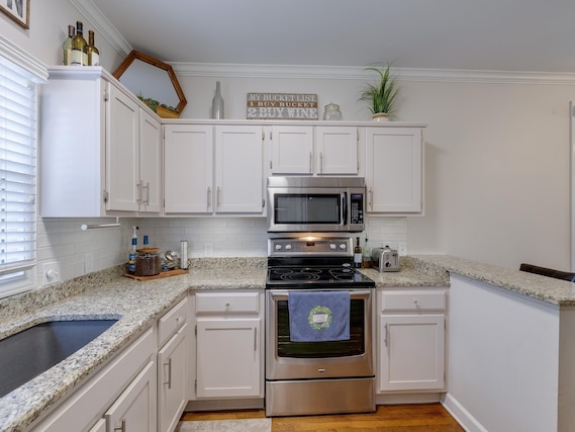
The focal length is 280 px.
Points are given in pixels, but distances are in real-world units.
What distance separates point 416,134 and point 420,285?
124cm

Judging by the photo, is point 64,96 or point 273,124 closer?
point 64,96

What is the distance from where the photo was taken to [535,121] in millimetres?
2724

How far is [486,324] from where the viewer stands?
174 cm

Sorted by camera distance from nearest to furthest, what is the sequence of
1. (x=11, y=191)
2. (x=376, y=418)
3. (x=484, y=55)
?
(x=11, y=191) < (x=376, y=418) < (x=484, y=55)

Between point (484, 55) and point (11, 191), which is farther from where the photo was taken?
point (484, 55)

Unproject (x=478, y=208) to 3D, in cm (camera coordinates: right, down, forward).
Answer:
(184, -7, 270)

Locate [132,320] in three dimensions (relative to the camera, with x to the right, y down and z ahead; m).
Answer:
(-0.69, 0.46, 1.28)

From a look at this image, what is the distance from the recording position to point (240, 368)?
202cm

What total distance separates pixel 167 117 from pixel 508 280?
8.65 ft

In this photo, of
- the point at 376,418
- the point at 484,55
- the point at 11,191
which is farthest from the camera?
the point at 484,55

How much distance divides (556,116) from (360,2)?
93.3 inches

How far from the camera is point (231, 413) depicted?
2057 millimetres

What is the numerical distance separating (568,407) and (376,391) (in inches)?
42.4

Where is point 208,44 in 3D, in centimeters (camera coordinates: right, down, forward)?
(-63, -137, 228)

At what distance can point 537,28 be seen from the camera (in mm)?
2052

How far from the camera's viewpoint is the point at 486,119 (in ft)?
8.93

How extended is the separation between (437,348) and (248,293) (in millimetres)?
1447

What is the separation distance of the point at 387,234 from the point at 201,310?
1.75 meters

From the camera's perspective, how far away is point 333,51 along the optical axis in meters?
2.37

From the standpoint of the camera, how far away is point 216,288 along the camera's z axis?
2.01 metres

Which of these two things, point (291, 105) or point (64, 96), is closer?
point (64, 96)

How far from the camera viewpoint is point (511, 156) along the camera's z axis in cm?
272
